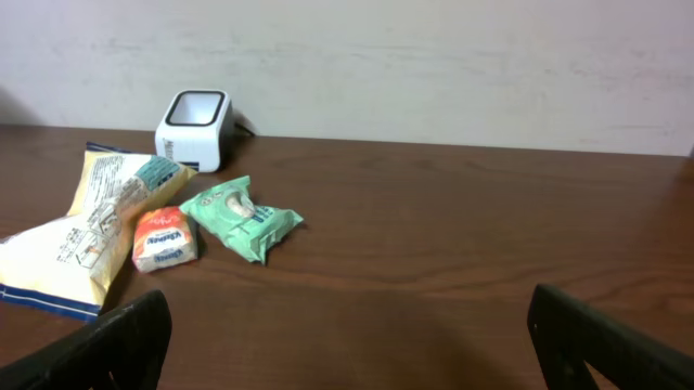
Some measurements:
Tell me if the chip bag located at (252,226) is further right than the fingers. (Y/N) N
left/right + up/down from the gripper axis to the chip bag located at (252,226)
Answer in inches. left 3.5 and down 3.9
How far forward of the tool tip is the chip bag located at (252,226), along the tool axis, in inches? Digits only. 8.8
